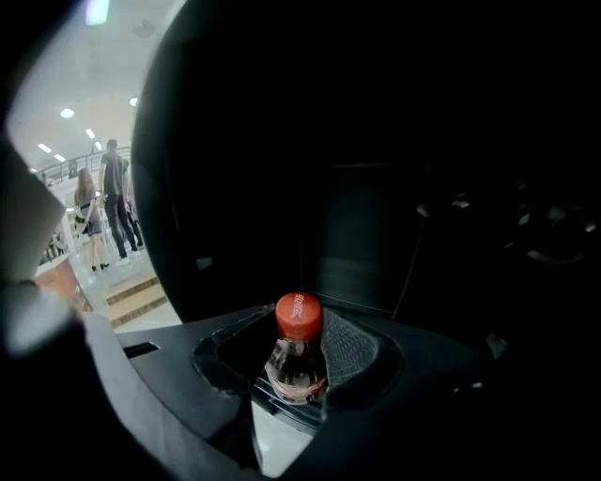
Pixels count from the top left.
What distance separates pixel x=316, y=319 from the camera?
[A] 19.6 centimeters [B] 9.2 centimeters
B
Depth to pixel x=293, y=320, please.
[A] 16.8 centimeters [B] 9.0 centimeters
B
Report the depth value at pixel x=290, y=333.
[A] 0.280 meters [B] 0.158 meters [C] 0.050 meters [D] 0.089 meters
D
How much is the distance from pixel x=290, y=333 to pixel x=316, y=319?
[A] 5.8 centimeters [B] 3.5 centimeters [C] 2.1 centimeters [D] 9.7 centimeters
C
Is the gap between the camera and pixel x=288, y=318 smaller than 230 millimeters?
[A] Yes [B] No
A
